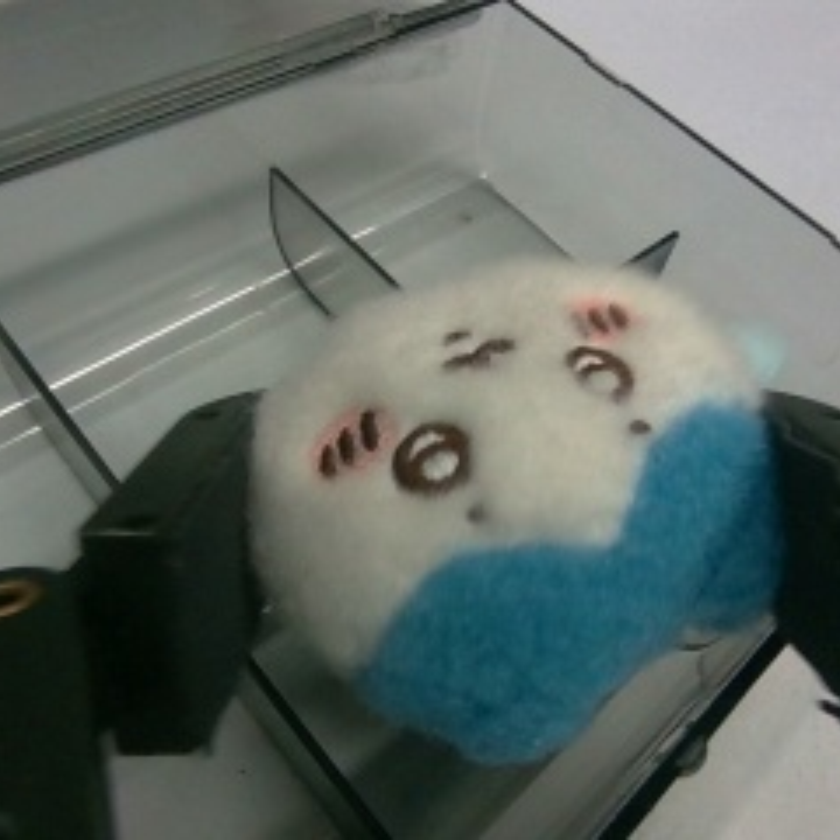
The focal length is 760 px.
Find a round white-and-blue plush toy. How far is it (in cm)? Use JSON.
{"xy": [519, 498], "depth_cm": 6.7}
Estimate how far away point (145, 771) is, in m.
0.111
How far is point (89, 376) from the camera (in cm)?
14.5
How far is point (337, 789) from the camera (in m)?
0.107
